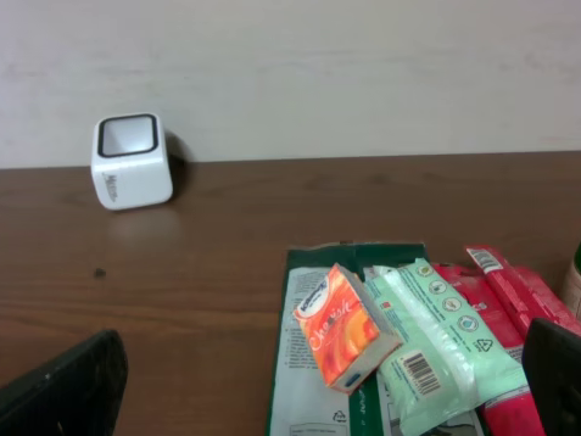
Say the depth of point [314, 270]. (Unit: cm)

36.8 centimeters.

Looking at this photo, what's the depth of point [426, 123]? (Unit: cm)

57.3 centimeters.

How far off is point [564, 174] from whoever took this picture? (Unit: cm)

51.7 centimeters.

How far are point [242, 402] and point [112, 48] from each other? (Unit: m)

0.491 meters.

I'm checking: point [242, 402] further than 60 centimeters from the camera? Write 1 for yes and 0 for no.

0

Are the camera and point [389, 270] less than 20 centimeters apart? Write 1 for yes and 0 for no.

0

